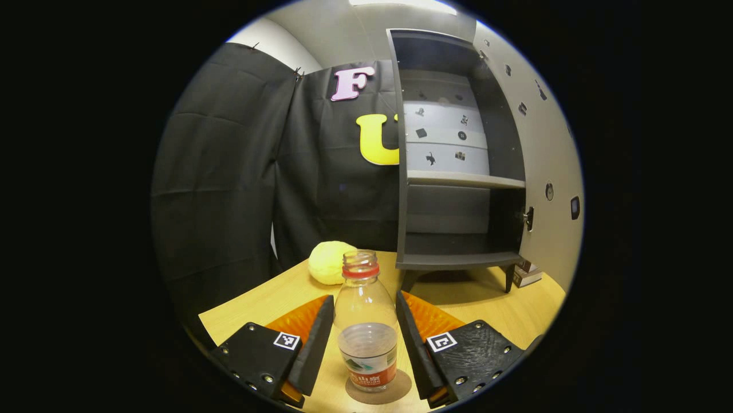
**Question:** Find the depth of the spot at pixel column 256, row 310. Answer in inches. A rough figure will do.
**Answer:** 12

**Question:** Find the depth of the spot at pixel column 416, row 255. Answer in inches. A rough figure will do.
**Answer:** 16

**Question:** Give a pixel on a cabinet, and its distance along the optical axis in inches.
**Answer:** column 458, row 261, 13 inches

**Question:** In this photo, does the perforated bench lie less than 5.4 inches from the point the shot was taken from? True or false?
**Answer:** perforated bench not visible

